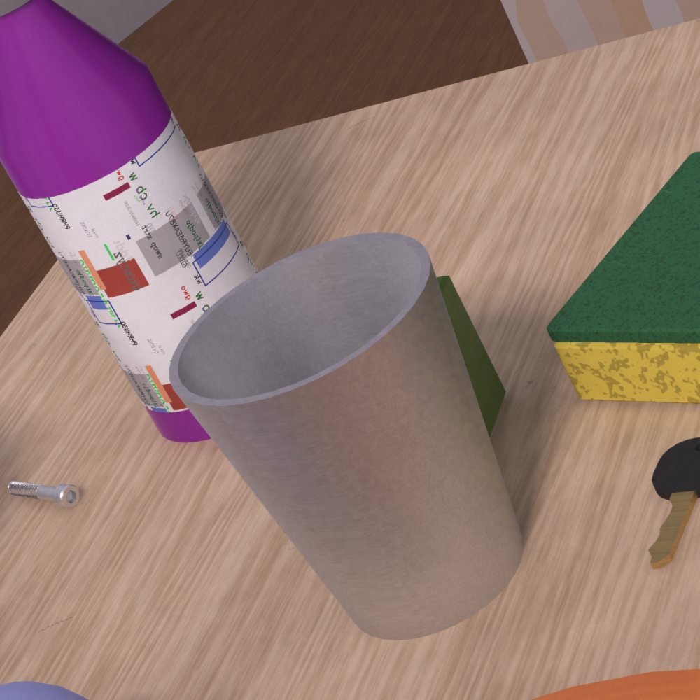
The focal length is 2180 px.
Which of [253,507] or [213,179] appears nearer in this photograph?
[253,507]

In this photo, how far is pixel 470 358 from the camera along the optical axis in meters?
0.740

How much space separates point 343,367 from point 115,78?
0.706 ft

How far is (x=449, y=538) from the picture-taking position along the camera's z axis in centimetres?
64.7

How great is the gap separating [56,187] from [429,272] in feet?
0.660

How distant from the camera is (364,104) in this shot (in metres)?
3.176

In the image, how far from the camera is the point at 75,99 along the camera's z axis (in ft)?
2.524

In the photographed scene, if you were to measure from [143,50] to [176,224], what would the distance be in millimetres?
3101

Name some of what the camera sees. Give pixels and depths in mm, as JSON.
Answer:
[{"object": "cup", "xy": [358, 430], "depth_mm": 617}]

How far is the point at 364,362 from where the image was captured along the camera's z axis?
608 millimetres

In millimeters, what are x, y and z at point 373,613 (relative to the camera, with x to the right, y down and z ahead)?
(7, 80, 663)

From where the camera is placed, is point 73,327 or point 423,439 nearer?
point 423,439

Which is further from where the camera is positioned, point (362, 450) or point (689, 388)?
point (689, 388)

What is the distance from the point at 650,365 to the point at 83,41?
0.236 metres

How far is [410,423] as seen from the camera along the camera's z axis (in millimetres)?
624

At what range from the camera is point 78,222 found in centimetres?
78.7

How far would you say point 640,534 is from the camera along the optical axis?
0.660 meters

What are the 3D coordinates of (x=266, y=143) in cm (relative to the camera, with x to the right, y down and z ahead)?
(-4.1, -10.0, 105.8)
